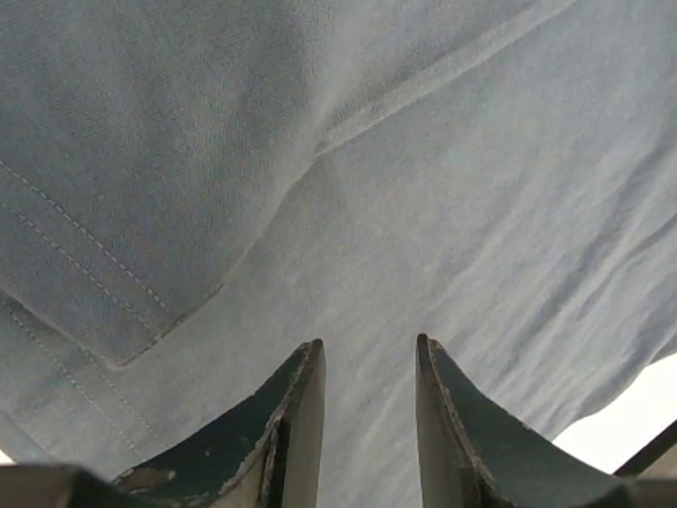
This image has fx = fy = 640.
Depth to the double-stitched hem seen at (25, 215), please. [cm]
about 13.6 centimetres

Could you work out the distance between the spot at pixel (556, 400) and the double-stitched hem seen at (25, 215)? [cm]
about 24.8 centimetres

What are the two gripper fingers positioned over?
A grey-blue piece of fabric

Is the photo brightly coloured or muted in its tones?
Muted

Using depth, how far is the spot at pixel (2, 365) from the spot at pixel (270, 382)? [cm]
about 7.6 centimetres

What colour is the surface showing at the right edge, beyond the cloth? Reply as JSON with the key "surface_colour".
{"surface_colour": "white"}

